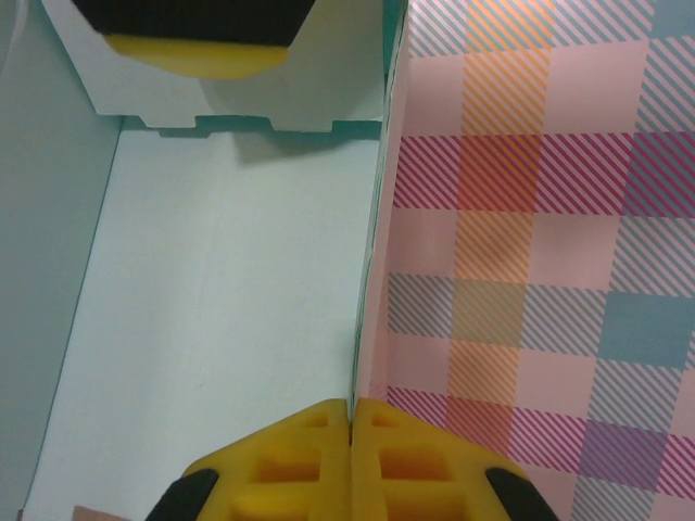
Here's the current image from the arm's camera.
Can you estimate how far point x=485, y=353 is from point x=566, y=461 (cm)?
around 18.8 centimeters

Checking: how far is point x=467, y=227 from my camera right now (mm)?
around 525 millimeters

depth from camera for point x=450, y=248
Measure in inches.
around 21.2 inches

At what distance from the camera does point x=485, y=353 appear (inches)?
around 22.2 inches

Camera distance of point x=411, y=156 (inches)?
around 20.6 inches

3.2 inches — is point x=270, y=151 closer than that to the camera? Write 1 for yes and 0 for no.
0

